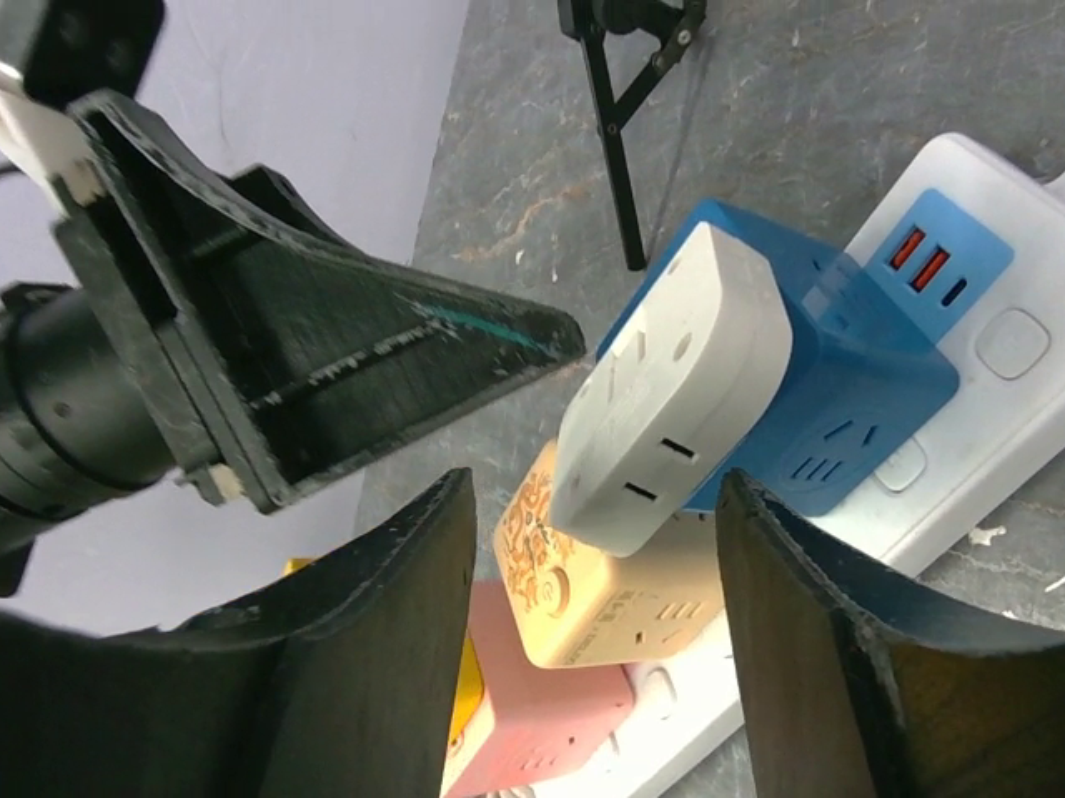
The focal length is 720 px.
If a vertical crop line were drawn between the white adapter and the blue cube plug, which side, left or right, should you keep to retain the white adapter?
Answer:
Left
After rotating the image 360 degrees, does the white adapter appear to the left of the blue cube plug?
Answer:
Yes
